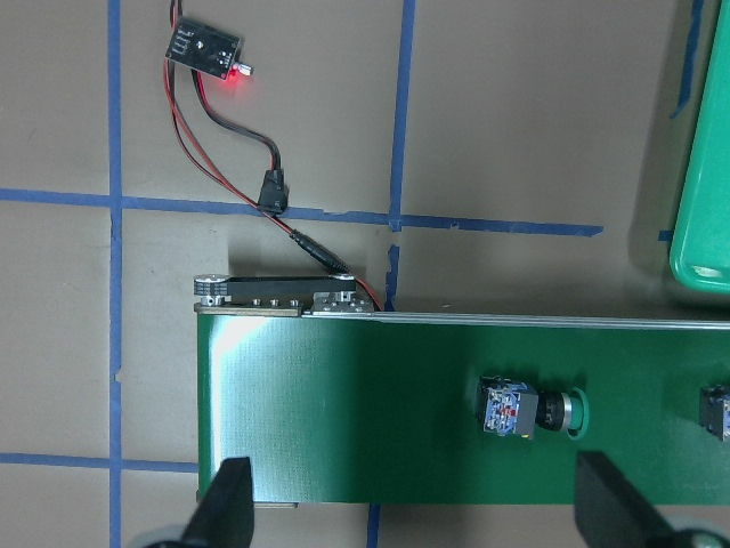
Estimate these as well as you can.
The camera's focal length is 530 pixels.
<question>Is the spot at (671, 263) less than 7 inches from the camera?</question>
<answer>No.</answer>
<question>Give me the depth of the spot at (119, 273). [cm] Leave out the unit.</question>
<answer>46.0</answer>
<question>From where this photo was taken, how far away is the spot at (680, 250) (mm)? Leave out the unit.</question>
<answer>450</answer>
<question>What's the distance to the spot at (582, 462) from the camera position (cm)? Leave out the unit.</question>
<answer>14.0</answer>
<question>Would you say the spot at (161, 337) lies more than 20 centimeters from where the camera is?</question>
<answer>Yes.</answer>
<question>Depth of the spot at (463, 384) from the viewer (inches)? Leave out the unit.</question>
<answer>16.1</answer>
